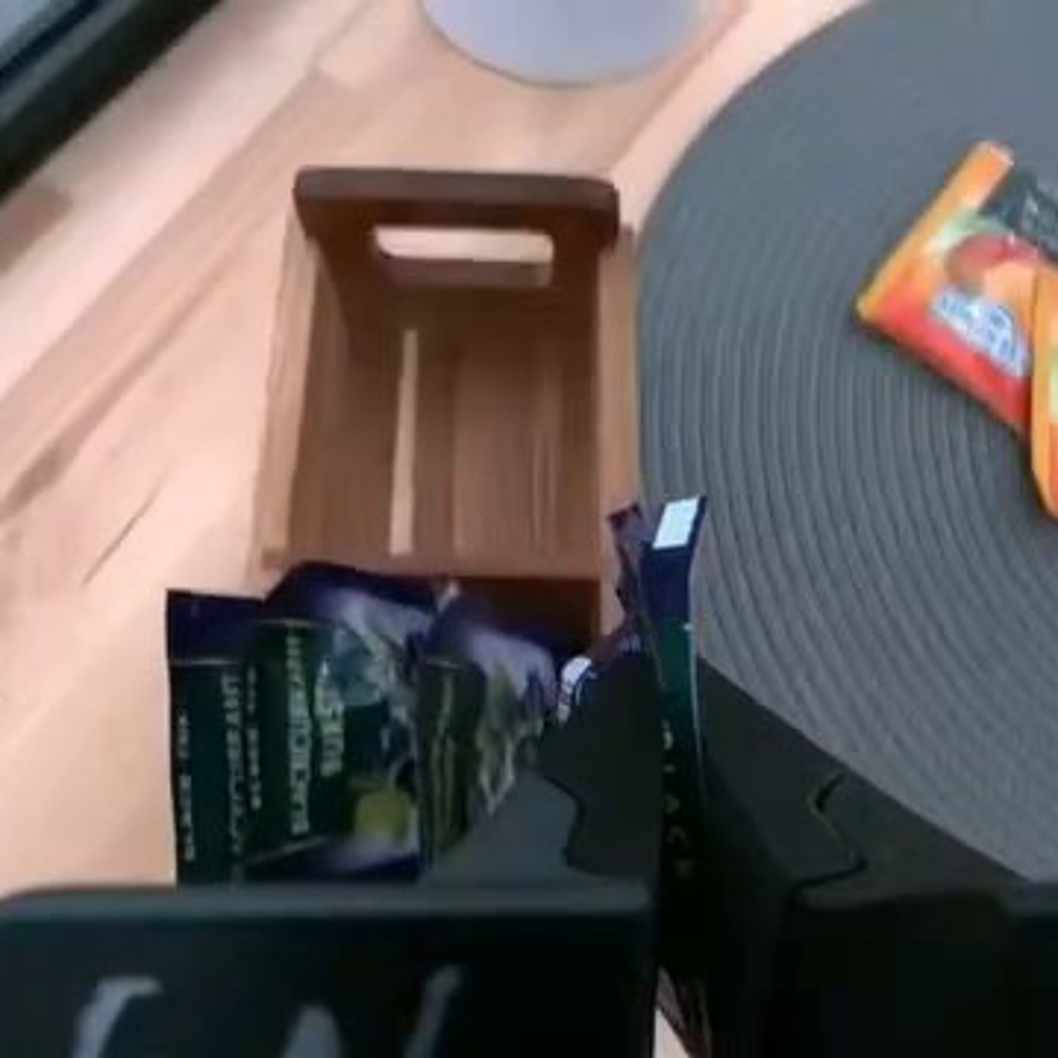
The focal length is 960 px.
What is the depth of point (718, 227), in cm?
27.9
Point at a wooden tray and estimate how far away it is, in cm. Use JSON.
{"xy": [454, 421], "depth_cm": 24.7}
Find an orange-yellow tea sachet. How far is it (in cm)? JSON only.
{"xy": [1000, 224], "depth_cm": 28.1}
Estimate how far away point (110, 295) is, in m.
0.260
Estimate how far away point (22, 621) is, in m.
0.231
